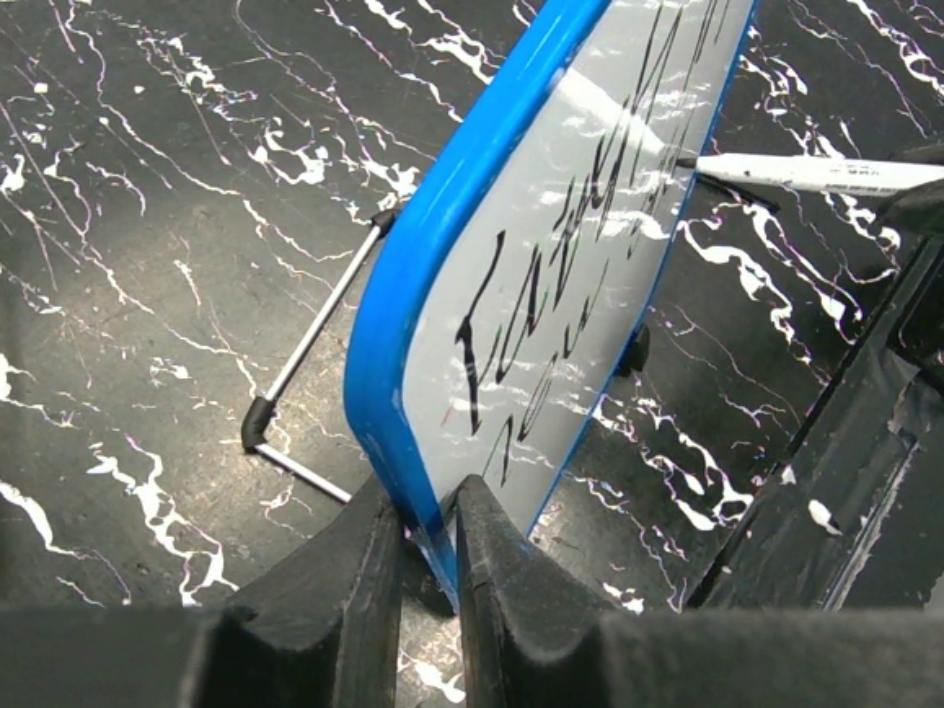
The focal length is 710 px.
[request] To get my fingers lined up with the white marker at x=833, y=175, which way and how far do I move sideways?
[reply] right: 5.0 inches
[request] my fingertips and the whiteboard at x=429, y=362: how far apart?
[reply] 2.6 inches
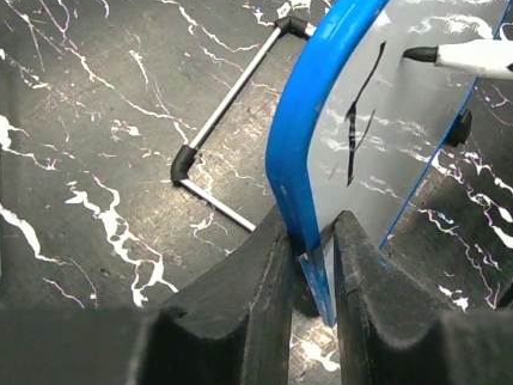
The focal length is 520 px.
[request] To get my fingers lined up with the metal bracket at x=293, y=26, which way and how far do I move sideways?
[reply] left: 0.7 inches
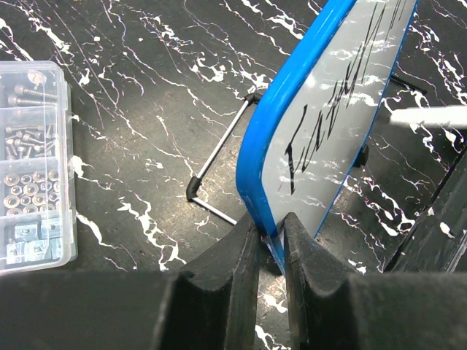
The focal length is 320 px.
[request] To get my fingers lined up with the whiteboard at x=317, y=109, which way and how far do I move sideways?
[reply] right: 0.6 inches
